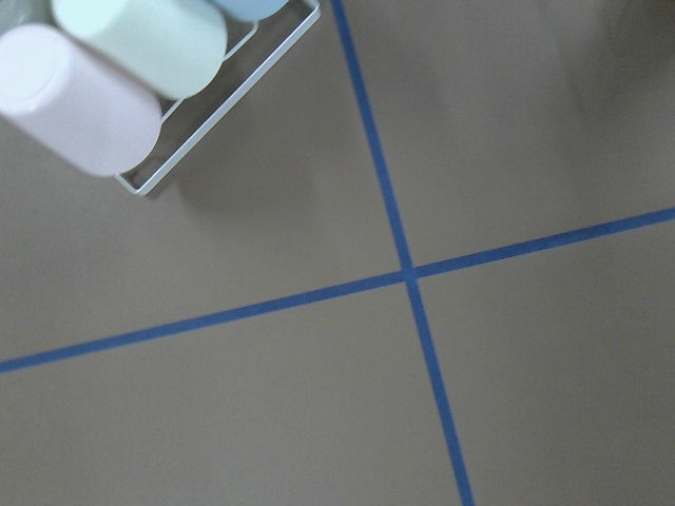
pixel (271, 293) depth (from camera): 41 cm
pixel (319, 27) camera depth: 41 cm
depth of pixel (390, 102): 41 cm
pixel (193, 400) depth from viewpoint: 41 cm
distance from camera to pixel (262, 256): 41 cm
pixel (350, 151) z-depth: 41 cm
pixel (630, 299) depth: 39 cm
